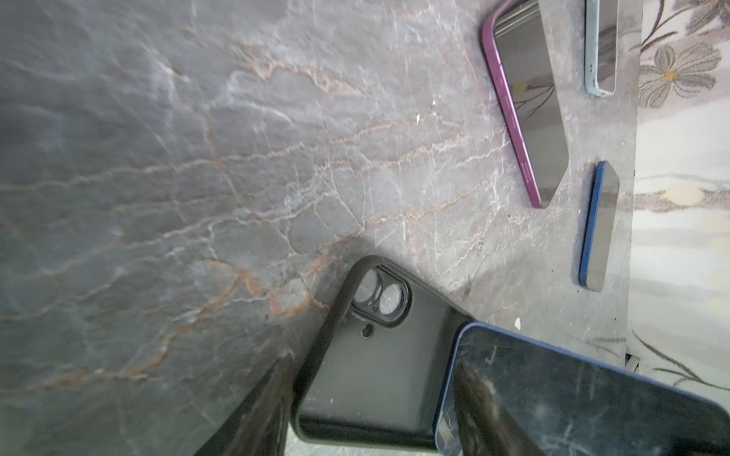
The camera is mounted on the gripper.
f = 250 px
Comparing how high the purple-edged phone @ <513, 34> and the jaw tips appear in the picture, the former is higher.
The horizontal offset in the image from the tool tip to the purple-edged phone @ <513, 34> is 0.10m right.
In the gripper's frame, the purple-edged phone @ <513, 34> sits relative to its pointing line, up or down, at 0.12m up.
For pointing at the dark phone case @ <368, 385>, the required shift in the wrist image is down.
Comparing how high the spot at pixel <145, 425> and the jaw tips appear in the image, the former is lower.
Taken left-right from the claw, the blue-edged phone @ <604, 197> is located 0.29m right.
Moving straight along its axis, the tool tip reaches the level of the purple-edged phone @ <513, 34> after 0.14m.
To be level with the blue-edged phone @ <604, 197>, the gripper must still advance 0.23m.
